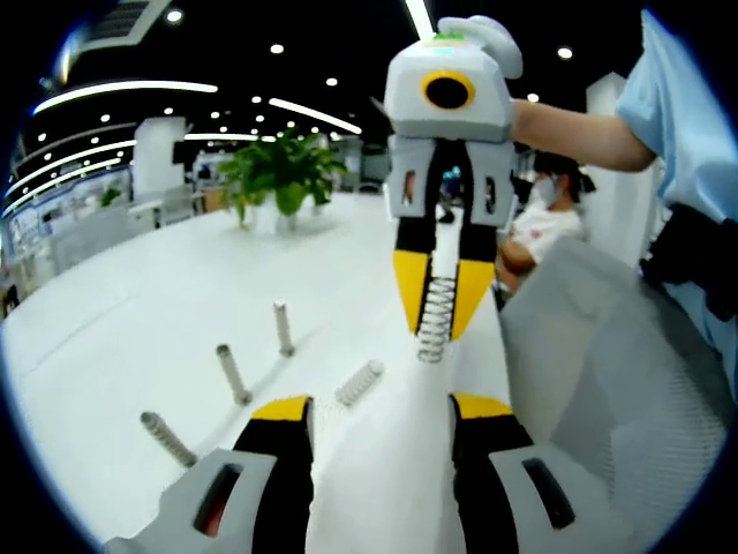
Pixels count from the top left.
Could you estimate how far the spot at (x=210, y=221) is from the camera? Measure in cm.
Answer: around 81.1 cm
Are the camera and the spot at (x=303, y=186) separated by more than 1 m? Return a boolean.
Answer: false
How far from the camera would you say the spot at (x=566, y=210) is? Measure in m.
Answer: around 0.743 m
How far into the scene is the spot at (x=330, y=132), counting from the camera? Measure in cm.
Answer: around 507.7 cm
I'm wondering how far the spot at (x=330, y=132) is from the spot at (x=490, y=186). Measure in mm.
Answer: around 6236 mm
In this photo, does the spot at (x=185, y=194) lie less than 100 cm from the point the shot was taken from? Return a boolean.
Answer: false
